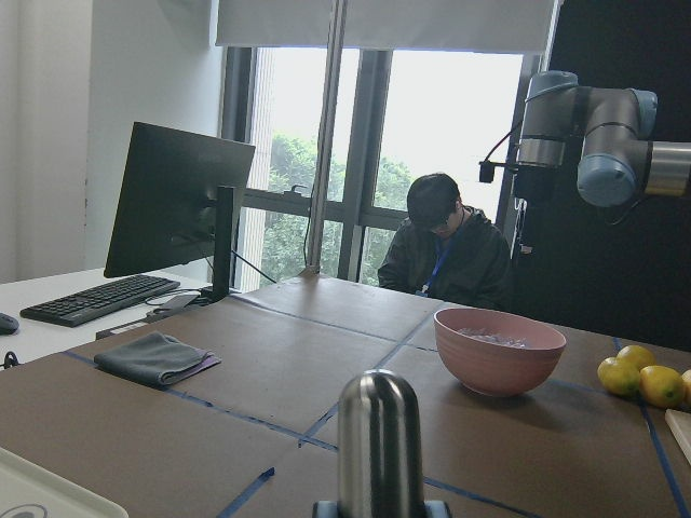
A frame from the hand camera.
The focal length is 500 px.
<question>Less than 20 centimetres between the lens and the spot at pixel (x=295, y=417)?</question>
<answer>No.</answer>
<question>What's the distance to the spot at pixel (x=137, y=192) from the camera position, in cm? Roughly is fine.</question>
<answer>100 centimetres.</answer>
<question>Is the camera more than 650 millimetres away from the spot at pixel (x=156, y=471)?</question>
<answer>No.</answer>
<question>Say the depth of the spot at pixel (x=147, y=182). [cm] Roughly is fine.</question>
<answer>102 centimetres.</answer>
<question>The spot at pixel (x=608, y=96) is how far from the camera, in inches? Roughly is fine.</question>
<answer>31 inches.</answer>
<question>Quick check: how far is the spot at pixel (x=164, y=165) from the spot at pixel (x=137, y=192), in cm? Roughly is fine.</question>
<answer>9 centimetres.</answer>
